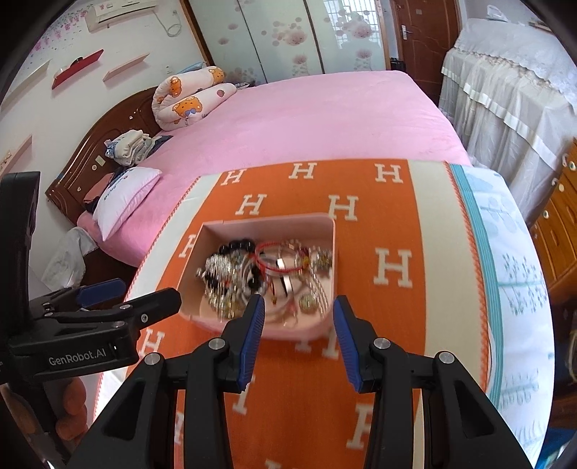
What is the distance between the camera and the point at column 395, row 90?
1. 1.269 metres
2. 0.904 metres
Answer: 2
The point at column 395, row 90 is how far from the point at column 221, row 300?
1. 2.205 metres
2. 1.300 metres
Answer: 2
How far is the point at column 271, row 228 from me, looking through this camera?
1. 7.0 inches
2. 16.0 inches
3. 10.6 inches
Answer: 3
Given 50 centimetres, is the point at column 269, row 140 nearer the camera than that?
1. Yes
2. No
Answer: 2
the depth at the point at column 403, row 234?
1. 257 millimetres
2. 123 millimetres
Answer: 1
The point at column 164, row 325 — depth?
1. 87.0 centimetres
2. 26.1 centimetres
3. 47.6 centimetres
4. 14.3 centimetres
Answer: 2
